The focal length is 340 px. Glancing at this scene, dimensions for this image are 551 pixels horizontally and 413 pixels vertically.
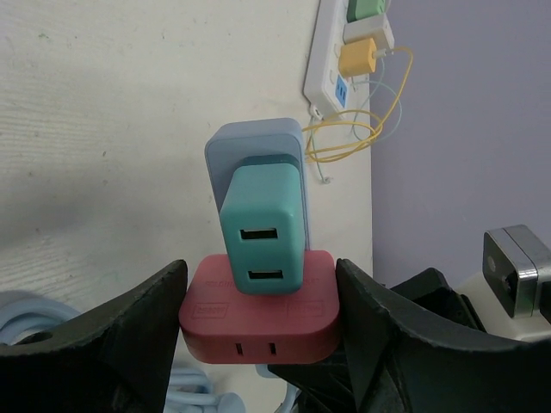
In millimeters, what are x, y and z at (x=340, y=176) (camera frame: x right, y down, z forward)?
(97, -53, 548)

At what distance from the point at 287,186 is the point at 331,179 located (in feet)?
1.310

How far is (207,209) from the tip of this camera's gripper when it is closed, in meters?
0.160

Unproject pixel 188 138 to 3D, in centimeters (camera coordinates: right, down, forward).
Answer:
(-7.6, -5.9, 27.5)

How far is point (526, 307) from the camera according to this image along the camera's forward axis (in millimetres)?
186

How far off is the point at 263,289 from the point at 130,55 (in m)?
0.197

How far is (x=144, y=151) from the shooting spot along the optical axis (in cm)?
24.0

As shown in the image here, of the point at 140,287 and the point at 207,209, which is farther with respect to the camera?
the point at 207,209

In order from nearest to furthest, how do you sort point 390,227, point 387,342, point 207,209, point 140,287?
point 387,342 → point 140,287 → point 207,209 → point 390,227

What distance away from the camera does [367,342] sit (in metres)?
0.096

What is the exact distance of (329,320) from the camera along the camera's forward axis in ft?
0.384

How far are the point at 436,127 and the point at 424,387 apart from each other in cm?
69.2

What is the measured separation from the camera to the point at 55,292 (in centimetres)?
19.3

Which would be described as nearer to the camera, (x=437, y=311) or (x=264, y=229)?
(x=264, y=229)

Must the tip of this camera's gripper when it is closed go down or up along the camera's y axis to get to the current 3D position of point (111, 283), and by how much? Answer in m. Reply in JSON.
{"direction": "down", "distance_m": 0.025}

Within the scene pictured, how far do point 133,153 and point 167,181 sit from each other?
3.4 centimetres

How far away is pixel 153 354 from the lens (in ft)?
0.334

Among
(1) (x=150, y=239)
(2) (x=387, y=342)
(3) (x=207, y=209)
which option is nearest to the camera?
(2) (x=387, y=342)

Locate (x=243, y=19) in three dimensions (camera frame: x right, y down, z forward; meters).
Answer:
(-0.037, -0.188, 0.329)

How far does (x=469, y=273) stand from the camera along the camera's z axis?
668 mm

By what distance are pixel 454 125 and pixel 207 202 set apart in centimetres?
55.4

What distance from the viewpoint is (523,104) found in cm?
58.3

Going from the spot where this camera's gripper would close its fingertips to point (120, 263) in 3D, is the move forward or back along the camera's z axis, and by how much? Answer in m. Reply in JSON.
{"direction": "forward", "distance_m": 0.079}

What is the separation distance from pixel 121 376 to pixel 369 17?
49.9cm

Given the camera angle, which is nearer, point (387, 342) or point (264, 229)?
point (387, 342)

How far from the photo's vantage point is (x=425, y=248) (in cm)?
70.5

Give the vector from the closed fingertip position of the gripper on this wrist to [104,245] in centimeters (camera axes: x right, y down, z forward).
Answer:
(-10.7, -0.1, 6.9)
